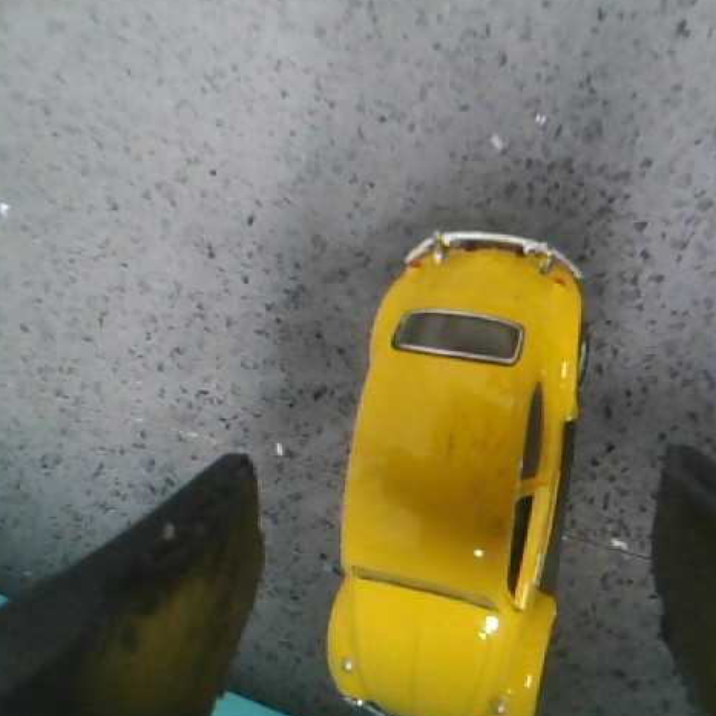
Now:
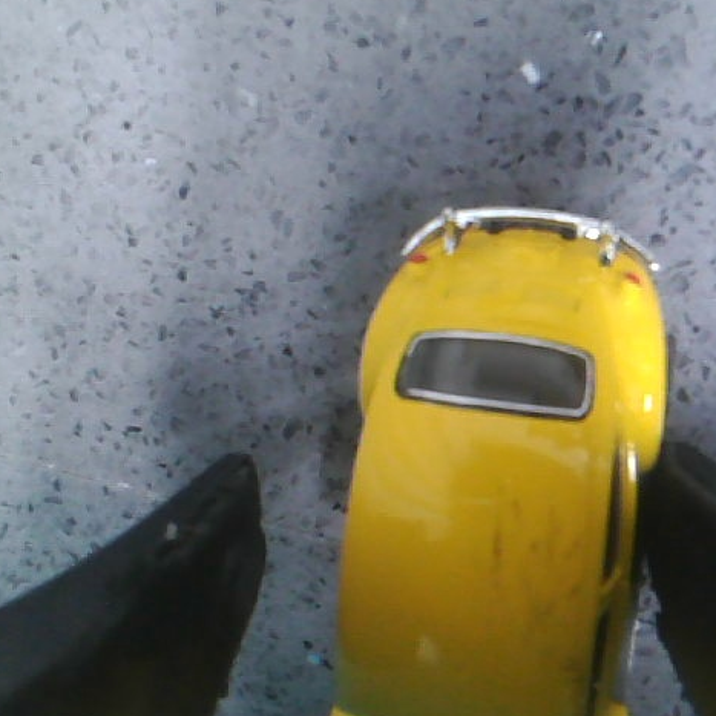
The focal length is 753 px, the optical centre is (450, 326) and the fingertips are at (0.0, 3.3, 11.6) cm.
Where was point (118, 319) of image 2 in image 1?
[198, 311]
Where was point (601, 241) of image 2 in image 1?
[540, 257]
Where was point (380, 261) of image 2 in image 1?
[388, 271]
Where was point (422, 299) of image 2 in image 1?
[414, 290]
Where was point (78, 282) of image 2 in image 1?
[170, 284]
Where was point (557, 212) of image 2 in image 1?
[511, 236]
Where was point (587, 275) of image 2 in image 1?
[529, 278]
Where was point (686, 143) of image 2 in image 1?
[601, 192]
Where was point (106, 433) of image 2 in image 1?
[183, 395]
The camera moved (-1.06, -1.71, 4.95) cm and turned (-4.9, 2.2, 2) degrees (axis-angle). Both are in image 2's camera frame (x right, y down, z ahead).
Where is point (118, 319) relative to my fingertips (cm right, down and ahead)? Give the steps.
Same point in image 1: (198, 311)
Lens distortion: small
Without the rotation = (198, 311) rotated by (4.9, -2.2, -2) degrees = (163, 255)
Parallax in y = 255 - 319 = -64 px
Pixels from centre = 255 - 326 = -71 px
Depth = (focal length * move down - pixels from centre * move ahead) / parallax = (753 * (-1.71) - (-71) * 4.95) / (-64) = (-1287.63 - (-351.45)) / (-64) = -936.18 / (-64) = 14.6 cm
Right of the camera = (x - centre x) * depth / focal length = (118 - 450) * 14.6 / 753 = -6.4 cm
Down from the camera = (y - centre y) * depth / focal length = (319 - 326) * 14.6 / 753 = -0.1 cm
Offset = (right, down, depth) - fingertips = (-6.4, -0.1, 14.6) - (0.0, 3.3, 11.6) = (-6.4, -3.4, 3.0) cm
If I closed now, would that point be between the fingertips? no
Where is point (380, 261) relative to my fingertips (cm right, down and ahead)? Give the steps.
Same point in image 1: (388, 271)
Lens distortion: small
Without the rotation = (388, 271) rotated by (4.9, -2.2, -2) degrees = (355, 208)
Parallax in y = 208 - 261 = -53 px
Pixels from centre = 208 - 326 = -118 px
Depth = (focal length * move down - pixels from centre * move ahead) / parallax = (753 * (-1.71) - (-118) * 4.95) / (-53) = (-1287.63 - (-584.1)) / (-53) = -703.53 / (-53) = 13.3 cm
Right of the camera = (x - centre x) * depth / focal length = (380 - 450) * 13.3 / 753 = -1.2 cm
Down from the camera = (y - centre y) * depth / focal length = (261 - 326) * 13.3 / 753 = -1.1 cm
Offset = (right, down, depth) - fingertips = (-1.2, -1.1, 13.3) - (0.0, 3.3, 11.6) = (-1.2, -4.4, 1.7) cm
If I closed now, would that point be between the fingertips? no
